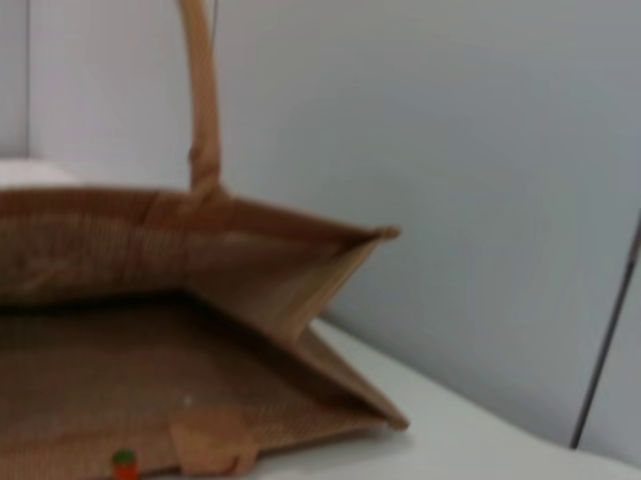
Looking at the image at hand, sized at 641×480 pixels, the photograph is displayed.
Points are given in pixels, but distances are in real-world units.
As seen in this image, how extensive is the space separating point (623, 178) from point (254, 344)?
0.953ft

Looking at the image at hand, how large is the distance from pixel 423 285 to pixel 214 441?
21.4cm

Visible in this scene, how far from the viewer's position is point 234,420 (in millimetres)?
387

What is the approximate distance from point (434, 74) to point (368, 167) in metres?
0.098

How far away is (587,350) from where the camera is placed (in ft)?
1.324

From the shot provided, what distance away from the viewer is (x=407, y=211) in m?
0.501

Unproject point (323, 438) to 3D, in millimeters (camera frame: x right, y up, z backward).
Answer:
(-3, -126, -388)

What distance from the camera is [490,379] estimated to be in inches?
17.97

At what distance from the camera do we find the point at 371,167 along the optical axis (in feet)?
1.723

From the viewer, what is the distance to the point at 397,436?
404mm

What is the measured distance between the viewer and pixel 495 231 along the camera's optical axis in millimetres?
447

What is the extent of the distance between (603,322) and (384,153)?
217 mm

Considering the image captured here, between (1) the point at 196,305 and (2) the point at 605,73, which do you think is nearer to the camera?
(2) the point at 605,73

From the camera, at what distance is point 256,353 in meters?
0.473

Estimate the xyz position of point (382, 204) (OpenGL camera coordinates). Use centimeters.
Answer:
(4.7, 3.2, -51.6)

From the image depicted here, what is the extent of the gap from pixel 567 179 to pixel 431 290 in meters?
0.139

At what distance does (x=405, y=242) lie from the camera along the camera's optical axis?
0.506 meters

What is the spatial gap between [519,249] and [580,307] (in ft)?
0.186

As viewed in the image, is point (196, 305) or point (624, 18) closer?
point (624, 18)

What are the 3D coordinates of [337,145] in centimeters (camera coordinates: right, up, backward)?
(0.9, 8.7, -54.8)
